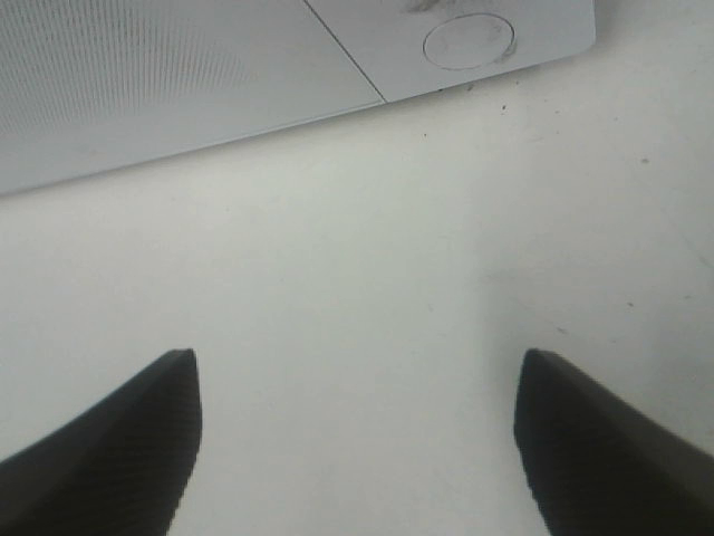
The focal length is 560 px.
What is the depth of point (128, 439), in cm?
8.7
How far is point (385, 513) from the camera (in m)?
0.245
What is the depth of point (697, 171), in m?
0.230
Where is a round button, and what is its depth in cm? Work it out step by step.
Location: (469, 41)
Opposite edges: (423, 49), (512, 34)
Size in pixels = sqrt((512 - 423)^2 + (49 - 34)^2) = 90 px
Real size ≈ 3.6 cm
Depth = focal length * real size / size in pixels = 560 * 3.6 / 90 = 22.4 cm
